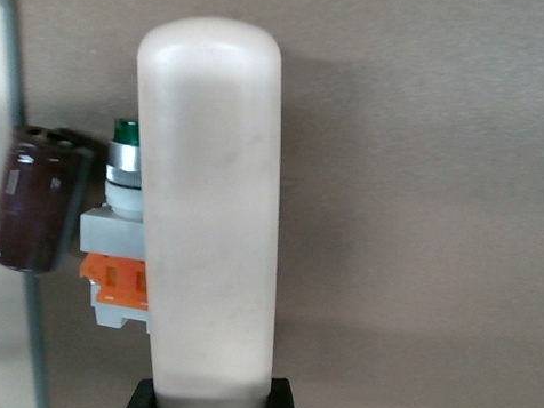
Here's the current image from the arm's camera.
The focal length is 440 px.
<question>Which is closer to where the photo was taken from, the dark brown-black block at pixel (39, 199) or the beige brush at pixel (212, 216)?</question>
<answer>That would be the beige brush.</answer>
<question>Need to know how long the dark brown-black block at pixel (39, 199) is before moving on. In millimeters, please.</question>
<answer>It comes to about 53 millimeters.</answer>
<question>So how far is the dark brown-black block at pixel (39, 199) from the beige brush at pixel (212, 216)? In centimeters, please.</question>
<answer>About 7.2 centimeters, straight-line.</answer>
